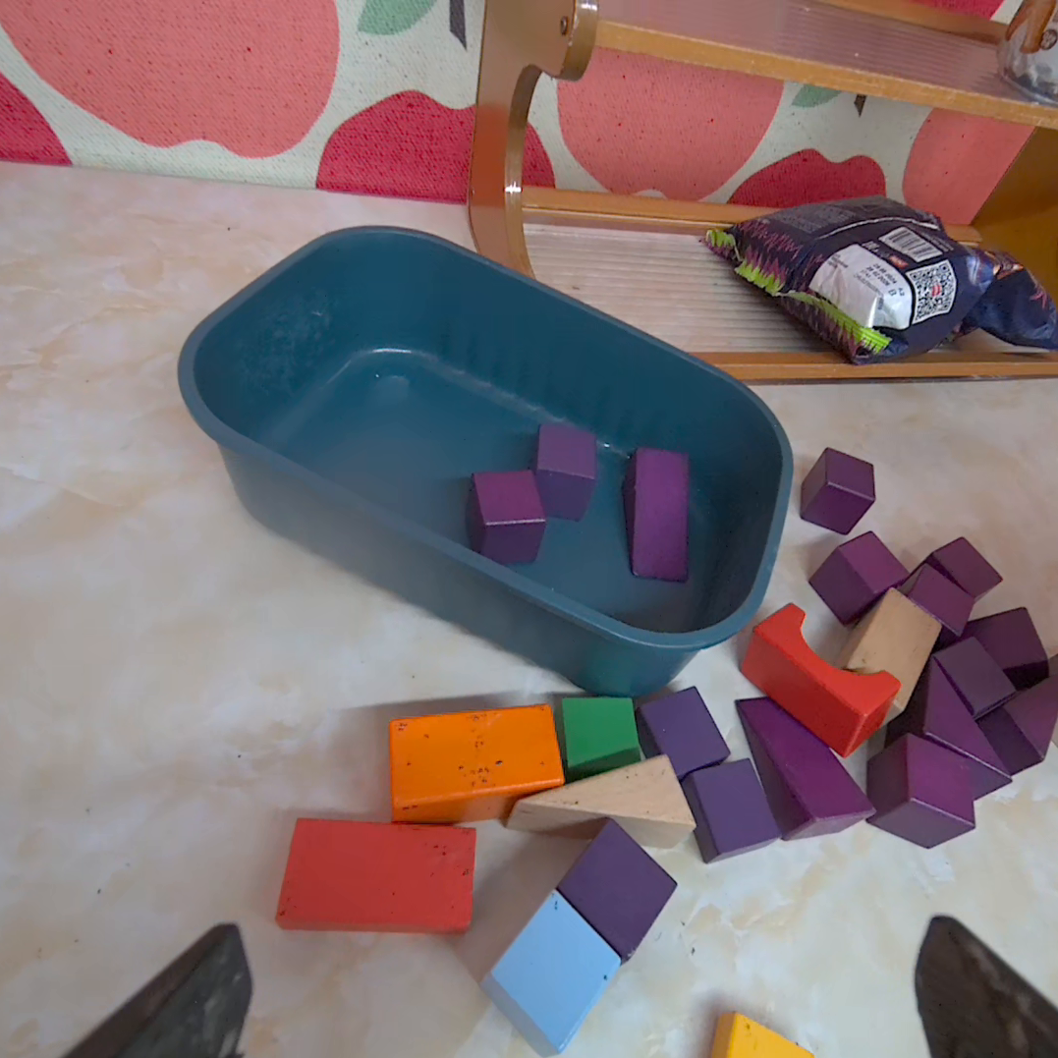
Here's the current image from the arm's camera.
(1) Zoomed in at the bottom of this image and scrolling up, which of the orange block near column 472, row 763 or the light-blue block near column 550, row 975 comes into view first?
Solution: the light-blue block
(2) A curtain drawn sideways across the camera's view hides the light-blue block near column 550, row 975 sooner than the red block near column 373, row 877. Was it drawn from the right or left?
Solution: right
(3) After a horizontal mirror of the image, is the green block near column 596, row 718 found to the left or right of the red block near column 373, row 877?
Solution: left
